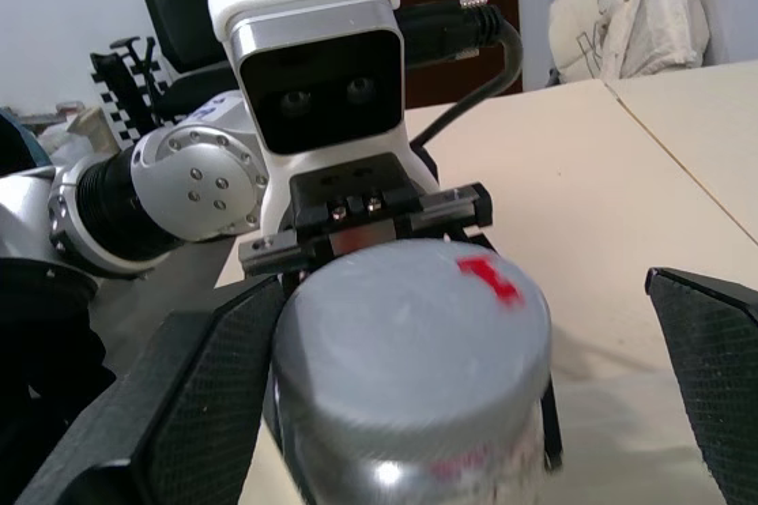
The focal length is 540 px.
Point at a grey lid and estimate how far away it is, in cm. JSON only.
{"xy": [406, 358], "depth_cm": 8.4}
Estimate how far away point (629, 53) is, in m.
1.04
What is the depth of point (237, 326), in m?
0.07
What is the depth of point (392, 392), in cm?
8.0
